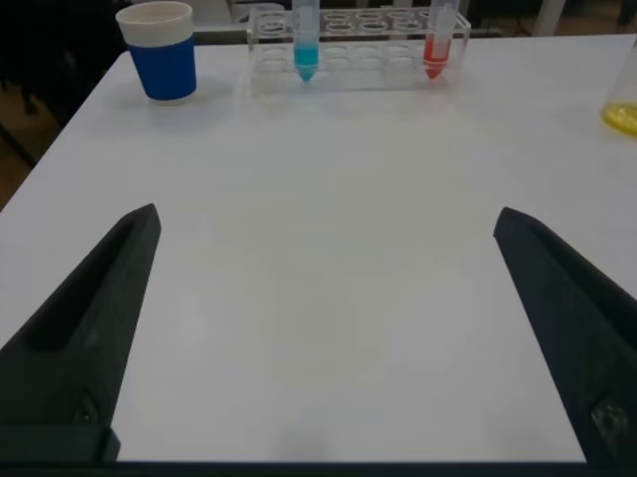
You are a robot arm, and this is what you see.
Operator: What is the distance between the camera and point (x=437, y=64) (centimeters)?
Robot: 49 cm
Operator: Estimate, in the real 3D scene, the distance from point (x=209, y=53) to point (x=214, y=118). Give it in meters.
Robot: 0.19 m
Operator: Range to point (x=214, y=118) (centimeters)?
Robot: 45 cm
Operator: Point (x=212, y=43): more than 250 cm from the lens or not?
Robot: No
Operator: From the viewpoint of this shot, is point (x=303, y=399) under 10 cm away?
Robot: No
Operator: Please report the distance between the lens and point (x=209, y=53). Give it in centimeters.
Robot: 58 cm
